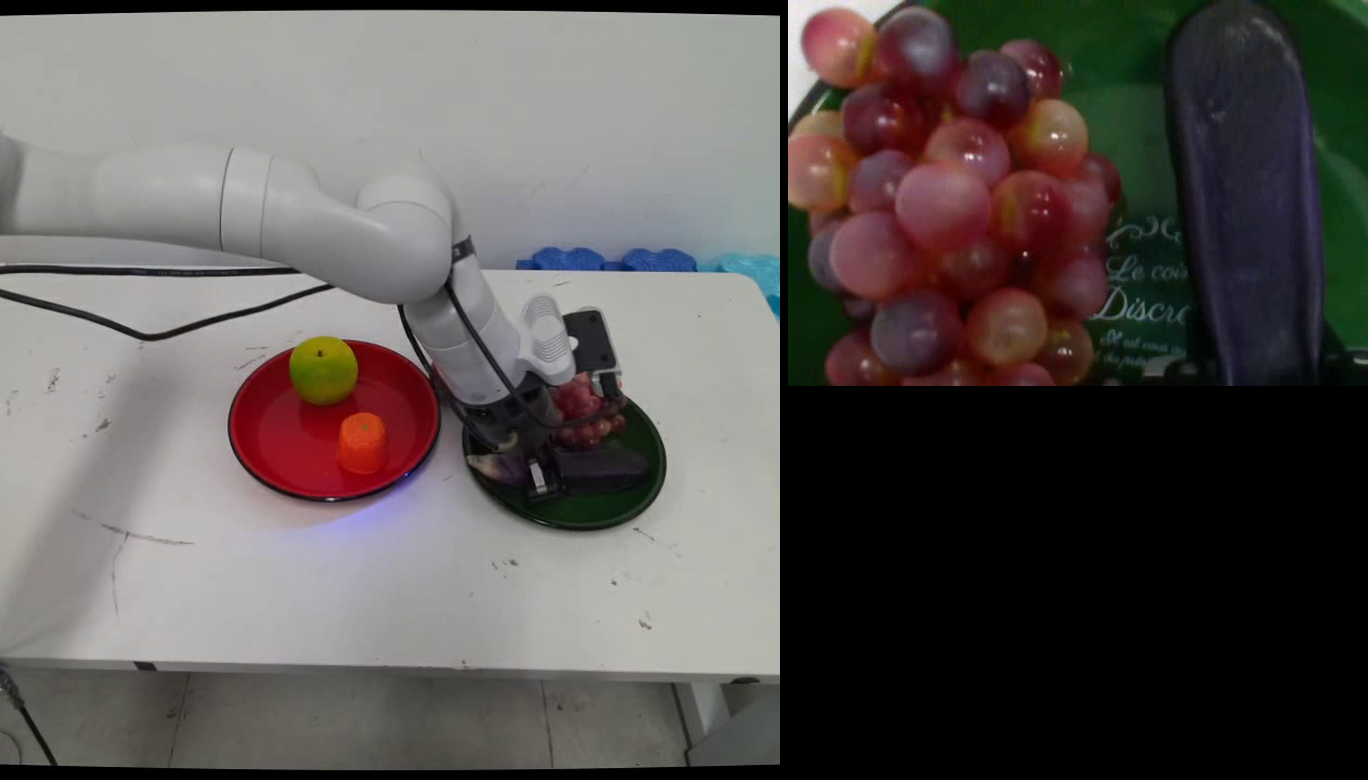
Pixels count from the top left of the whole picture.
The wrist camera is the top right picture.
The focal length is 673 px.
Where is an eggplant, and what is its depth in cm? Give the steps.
Pixel: (1251, 202)
Edge pixels: (1184, 230), (1319, 218)
Span in pixels = sqrt((1319 - 1184)^2 + (230 - 218)^2) = 136 px
True span: about 3.4 cm
Distance = focal length * true span / span in pixels = 673 * 3.4 / 136 = 16.8 cm
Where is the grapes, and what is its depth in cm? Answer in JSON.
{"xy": [956, 278], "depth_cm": 16.0}
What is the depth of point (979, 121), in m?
0.167
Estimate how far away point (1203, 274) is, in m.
0.170
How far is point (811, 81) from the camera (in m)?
0.228
